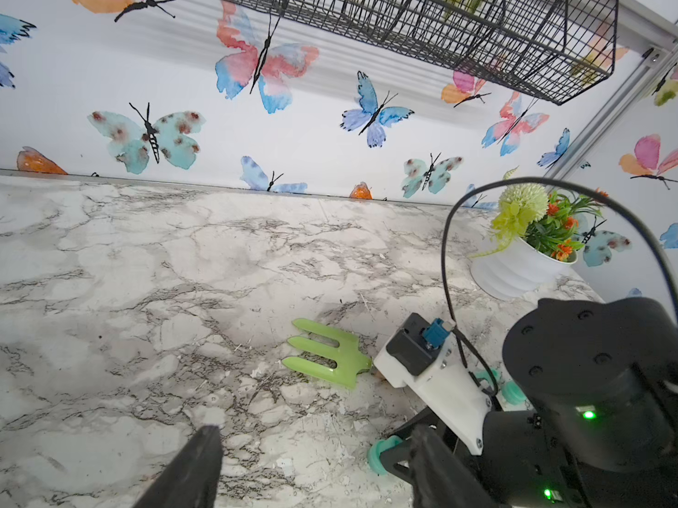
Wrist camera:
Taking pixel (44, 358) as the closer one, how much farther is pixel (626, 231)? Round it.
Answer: By about 48 cm.
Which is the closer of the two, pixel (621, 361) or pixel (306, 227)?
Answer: Going with pixel (621, 361).
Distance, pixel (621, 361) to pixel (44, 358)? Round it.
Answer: Roughly 41 cm in a straight line.
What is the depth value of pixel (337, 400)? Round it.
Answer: It's roughly 34 cm from the lens.
